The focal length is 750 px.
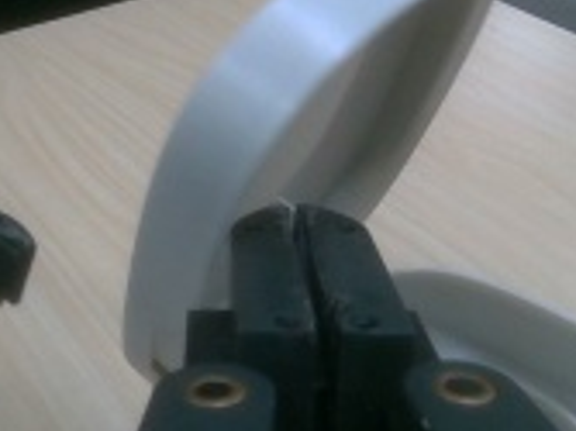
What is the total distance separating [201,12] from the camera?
48.3 centimetres

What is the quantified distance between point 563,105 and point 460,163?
0.296 feet

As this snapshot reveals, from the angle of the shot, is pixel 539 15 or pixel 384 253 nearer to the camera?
pixel 384 253

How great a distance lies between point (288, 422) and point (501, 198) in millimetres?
297

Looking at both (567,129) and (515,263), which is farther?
(567,129)

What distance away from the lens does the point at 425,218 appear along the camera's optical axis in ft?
1.116

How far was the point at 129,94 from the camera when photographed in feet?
1.318

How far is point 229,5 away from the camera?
1.610ft

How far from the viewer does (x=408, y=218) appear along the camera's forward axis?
339 mm

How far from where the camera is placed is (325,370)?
3.15 inches

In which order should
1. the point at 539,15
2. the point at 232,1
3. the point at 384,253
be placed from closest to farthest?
the point at 384,253
the point at 232,1
the point at 539,15

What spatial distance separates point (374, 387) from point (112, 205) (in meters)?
0.270

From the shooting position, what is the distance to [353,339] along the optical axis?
0.252 feet

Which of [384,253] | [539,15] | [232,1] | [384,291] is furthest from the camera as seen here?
[539,15]

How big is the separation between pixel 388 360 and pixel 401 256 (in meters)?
0.246

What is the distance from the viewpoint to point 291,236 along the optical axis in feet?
0.339

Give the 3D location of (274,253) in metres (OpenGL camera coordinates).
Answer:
(-0.002, -0.005, -0.095)

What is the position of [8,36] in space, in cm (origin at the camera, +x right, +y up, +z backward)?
(-16.9, 10.8, -44.0)

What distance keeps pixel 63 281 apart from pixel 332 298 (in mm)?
231

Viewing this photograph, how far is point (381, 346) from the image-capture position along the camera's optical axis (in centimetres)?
7.7

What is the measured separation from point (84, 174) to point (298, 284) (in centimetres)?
27.8

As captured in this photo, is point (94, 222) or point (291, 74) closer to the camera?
point (291, 74)

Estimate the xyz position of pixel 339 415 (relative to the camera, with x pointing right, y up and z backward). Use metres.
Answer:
(0.005, -0.020, -0.076)
